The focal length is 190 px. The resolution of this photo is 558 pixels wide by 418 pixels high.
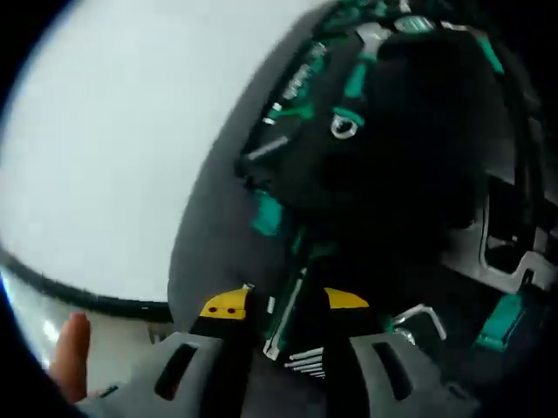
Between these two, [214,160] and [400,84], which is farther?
[214,160]

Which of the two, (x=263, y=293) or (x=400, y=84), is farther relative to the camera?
(x=263, y=293)

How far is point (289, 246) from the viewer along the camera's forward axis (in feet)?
0.571

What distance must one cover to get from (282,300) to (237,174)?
147 mm

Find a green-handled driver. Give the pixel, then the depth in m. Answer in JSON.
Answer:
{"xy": [283, 322], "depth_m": 0.145}

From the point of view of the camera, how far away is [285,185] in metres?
0.150

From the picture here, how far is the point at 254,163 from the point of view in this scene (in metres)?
0.192

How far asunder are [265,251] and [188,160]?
365 mm

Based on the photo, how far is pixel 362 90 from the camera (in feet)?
0.390

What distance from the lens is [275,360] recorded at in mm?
143

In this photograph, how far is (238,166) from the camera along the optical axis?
215 millimetres

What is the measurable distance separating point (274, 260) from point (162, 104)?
0.445m

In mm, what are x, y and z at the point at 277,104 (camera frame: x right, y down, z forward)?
(-6, -129, 204)

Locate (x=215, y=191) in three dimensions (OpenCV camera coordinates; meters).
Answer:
(-0.126, -0.033, 0.332)

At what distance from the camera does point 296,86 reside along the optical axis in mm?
187

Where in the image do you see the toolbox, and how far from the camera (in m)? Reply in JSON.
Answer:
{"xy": [384, 174], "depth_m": 0.096}

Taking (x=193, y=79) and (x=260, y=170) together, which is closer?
(x=260, y=170)

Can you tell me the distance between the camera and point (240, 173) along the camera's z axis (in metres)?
0.207
